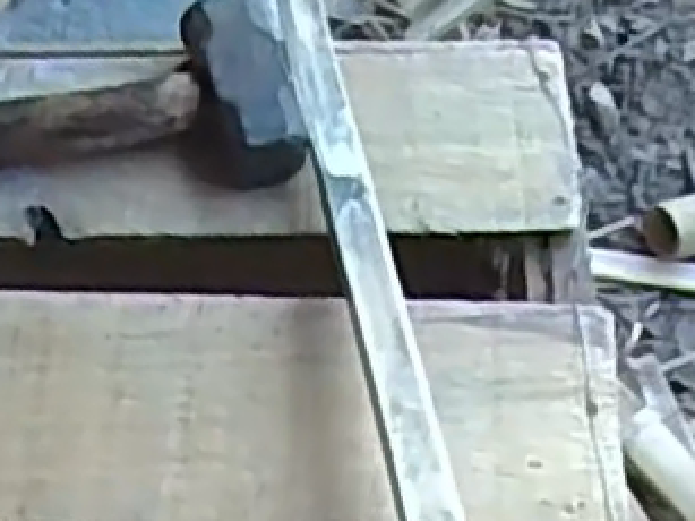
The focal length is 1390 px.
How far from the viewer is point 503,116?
559 mm

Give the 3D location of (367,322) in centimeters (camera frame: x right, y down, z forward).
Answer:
(0.7, 2.1, 46.8)

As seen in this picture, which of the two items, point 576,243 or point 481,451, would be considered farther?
point 576,243

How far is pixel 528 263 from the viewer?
1.764ft

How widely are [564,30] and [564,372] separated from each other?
562mm

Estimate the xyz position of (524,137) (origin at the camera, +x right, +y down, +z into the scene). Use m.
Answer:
(0.069, -0.048, 0.553)

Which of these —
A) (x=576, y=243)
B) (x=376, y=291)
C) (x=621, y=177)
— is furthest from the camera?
(x=621, y=177)

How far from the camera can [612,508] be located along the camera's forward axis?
0.47m

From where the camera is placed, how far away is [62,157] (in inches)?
21.14

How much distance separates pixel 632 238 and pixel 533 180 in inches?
16.18

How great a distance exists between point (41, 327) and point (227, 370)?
7.1cm

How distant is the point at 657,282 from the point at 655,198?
0.06 metres

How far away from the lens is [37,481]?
0.48 meters

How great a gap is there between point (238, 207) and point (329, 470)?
11.5cm

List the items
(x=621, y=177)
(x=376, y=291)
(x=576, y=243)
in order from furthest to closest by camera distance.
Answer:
(x=621, y=177) > (x=576, y=243) > (x=376, y=291)

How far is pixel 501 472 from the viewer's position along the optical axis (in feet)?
1.58

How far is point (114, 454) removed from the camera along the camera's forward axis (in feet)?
1.57

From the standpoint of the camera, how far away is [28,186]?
54.1 cm

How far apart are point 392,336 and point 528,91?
148 mm

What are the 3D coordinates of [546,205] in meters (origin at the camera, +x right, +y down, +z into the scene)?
(0.075, -0.021, 0.537)

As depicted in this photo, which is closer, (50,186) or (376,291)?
(376,291)

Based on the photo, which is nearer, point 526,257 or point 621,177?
point 526,257

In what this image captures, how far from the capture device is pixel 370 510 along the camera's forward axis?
469 mm
